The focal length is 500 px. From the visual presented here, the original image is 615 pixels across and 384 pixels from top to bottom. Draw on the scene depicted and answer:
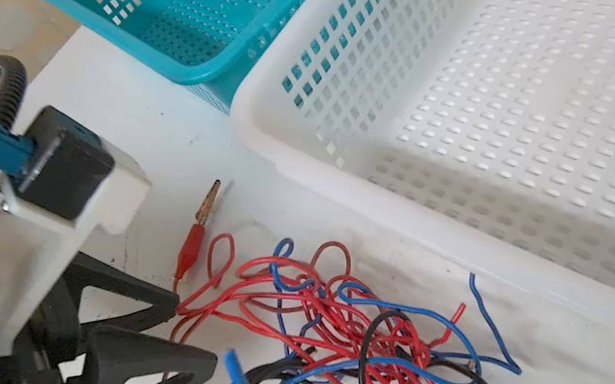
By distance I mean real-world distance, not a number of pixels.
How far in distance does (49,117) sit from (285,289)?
0.179 m

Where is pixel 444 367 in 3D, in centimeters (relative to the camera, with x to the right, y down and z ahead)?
(7.8, 9.4, 27.6)

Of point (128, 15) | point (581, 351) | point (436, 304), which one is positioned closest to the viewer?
point (581, 351)

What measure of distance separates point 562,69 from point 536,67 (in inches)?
0.69

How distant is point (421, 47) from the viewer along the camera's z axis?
392 mm

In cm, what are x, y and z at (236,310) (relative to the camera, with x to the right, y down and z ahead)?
(-4.9, 8.0, 35.0)

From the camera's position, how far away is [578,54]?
35.4 centimetres

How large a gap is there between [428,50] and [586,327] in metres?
0.225

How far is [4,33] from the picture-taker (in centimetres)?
66.7

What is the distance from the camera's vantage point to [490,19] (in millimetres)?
403

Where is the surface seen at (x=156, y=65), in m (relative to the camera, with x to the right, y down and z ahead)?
(-0.103, -0.080, 0.355)

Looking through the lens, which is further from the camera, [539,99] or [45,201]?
[539,99]

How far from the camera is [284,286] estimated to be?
13.11 inches

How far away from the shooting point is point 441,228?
0.210m

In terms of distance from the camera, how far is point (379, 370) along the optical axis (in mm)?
274

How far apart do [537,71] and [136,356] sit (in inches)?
12.39

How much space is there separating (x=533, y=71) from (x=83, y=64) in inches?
19.71

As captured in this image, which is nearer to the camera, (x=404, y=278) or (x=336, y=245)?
(x=404, y=278)

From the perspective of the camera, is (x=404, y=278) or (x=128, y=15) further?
(x=128, y=15)

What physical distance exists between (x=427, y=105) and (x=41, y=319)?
0.287m

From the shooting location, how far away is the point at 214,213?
0.410m

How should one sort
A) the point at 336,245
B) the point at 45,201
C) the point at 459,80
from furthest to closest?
the point at 459,80 > the point at 336,245 > the point at 45,201

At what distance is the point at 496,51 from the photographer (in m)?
0.384
